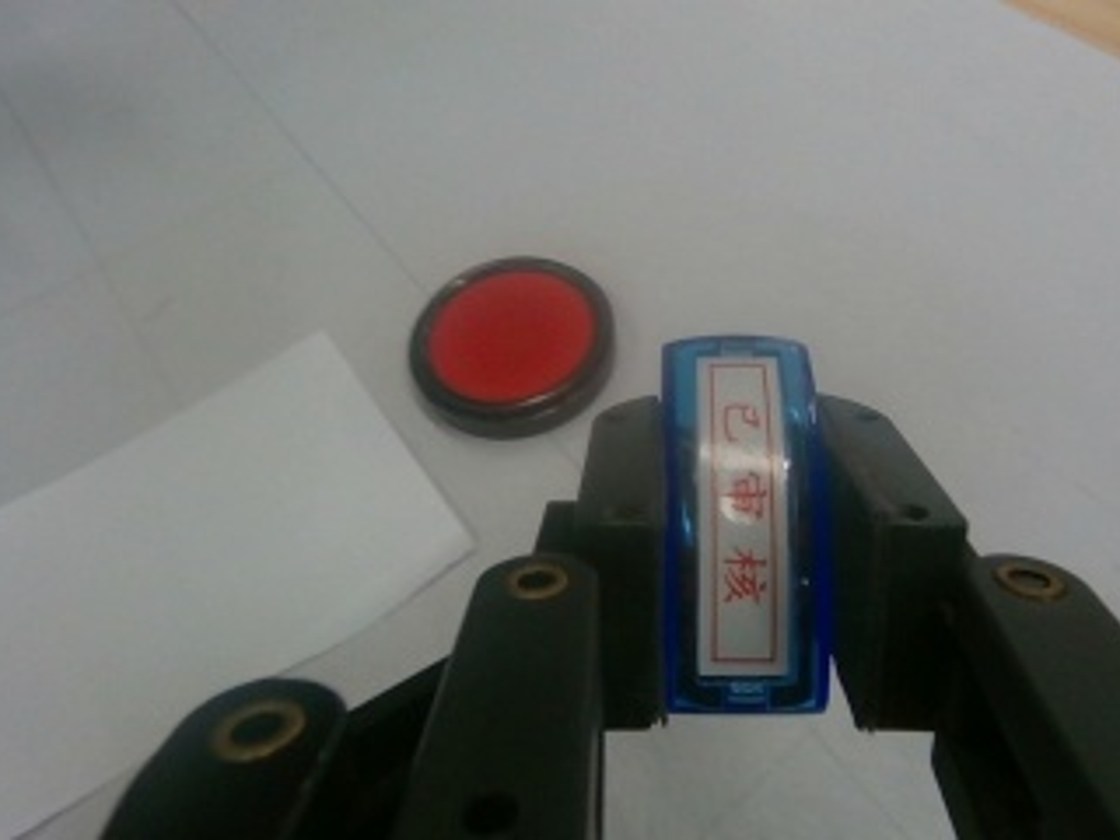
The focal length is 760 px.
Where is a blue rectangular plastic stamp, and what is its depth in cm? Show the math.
Location: (747, 495)
Edges: (747, 337), (747, 712)
Size in the image = 712 - 337 = 375 px
Real size: about 4.8 cm
Depth = focal length * real size / size in the image = 760 * 4.8 / 375 = 9.7 cm
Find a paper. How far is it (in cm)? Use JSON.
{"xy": [239, 537], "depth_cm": 23.4}
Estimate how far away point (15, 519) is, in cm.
24.2
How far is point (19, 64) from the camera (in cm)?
37.8
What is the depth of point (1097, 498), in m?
0.223
